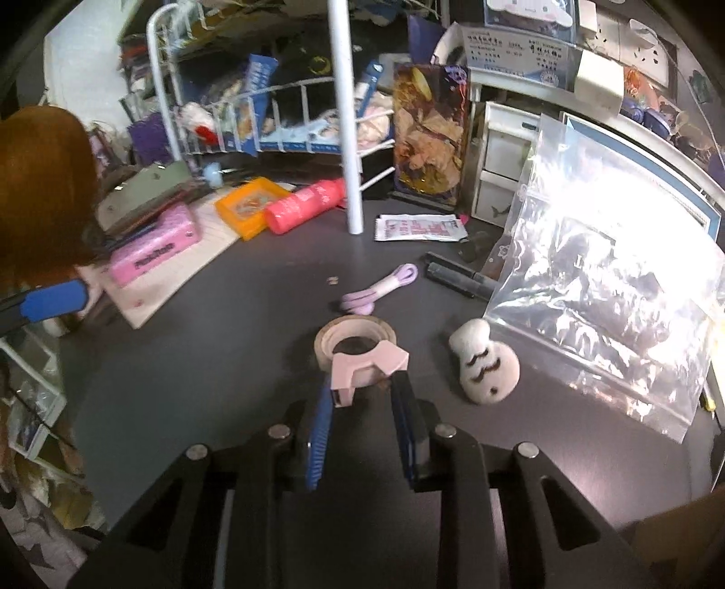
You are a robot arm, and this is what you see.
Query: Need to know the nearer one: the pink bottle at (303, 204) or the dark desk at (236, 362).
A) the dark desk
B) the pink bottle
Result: A) the dark desk
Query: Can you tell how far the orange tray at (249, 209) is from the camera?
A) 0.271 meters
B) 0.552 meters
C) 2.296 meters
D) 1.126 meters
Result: A) 0.271 meters
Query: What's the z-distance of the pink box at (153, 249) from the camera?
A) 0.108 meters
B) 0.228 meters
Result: B) 0.228 meters
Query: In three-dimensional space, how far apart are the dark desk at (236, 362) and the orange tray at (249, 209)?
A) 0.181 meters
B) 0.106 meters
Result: A) 0.181 meters
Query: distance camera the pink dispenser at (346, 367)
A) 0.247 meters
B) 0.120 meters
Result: B) 0.120 meters
